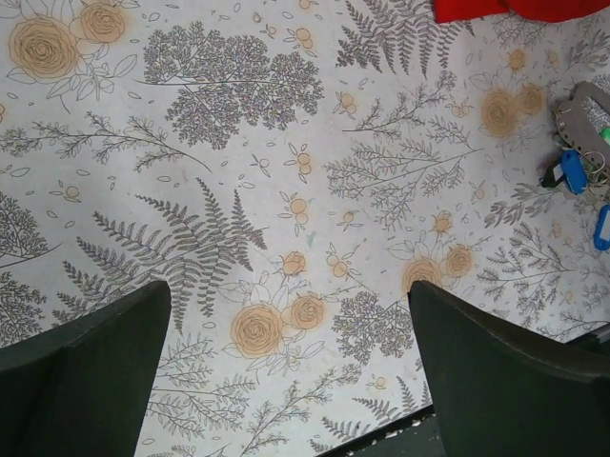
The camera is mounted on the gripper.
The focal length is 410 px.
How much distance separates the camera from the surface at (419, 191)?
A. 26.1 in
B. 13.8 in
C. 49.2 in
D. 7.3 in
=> B.
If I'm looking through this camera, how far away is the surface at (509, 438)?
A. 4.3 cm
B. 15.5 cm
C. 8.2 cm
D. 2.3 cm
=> C.
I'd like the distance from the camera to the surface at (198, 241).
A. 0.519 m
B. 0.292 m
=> B.
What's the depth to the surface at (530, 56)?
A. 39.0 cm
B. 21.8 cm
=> A.
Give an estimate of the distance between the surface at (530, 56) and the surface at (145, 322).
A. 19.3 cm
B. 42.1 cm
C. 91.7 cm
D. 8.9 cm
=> B.
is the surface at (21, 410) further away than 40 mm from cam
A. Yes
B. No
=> A.
